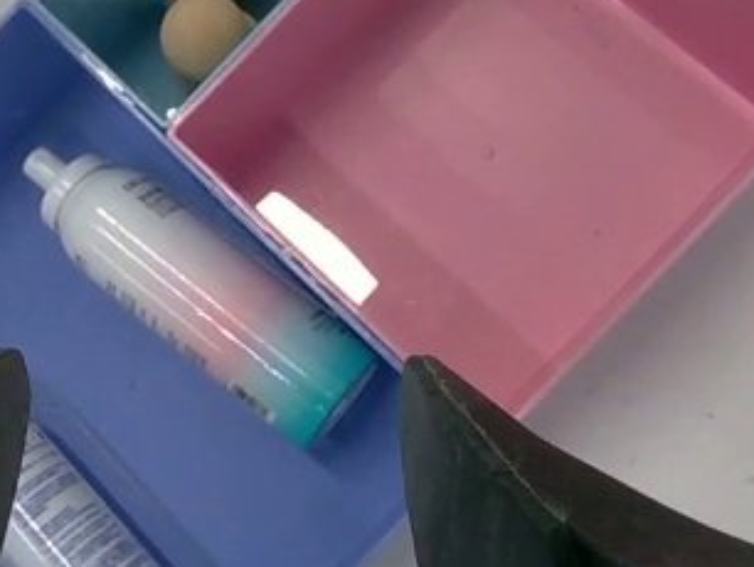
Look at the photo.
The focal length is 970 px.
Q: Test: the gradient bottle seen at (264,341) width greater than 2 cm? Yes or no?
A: yes
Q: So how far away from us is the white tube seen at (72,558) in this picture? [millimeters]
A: The white tube seen at (72,558) sits about 342 mm away.
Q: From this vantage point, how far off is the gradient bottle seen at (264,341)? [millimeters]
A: Close to 337 mm.
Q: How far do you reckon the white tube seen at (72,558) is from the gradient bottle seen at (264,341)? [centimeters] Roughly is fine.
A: The distance is about 10 cm.
